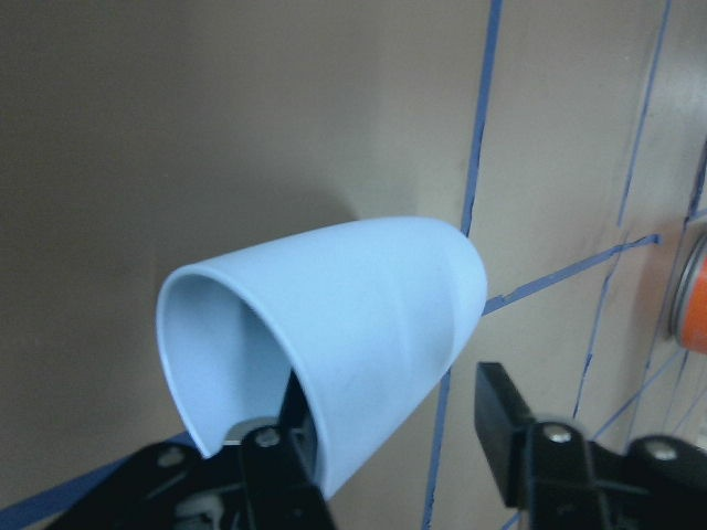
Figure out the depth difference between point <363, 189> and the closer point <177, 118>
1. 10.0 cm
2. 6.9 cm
2.

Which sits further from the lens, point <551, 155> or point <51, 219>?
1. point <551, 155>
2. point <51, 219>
1.

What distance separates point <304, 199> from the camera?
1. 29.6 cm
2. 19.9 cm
2.

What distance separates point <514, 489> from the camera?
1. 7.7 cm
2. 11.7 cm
2.

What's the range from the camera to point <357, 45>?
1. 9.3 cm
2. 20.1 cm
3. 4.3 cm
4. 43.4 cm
2.

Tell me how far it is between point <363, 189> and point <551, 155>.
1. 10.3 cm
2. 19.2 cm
2.

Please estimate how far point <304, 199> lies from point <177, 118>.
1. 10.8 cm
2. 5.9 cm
2.

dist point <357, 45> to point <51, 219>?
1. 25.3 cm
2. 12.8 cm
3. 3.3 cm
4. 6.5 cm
2.

